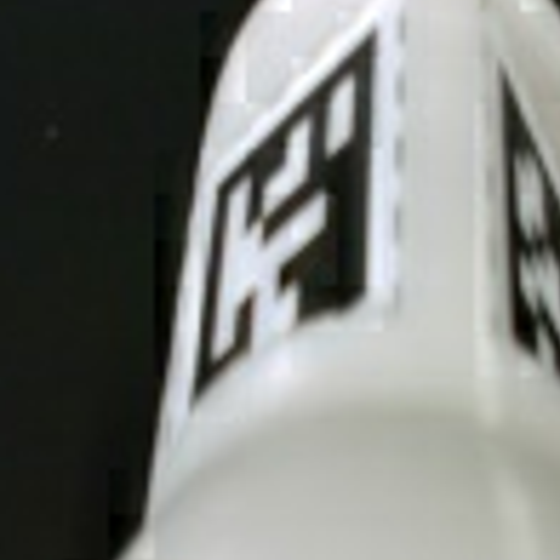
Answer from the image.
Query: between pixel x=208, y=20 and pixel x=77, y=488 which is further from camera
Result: pixel x=208, y=20
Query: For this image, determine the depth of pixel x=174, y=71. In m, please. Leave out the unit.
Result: 0.15
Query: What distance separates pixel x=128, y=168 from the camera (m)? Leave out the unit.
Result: 0.14
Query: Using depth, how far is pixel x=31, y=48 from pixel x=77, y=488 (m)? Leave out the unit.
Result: 0.05
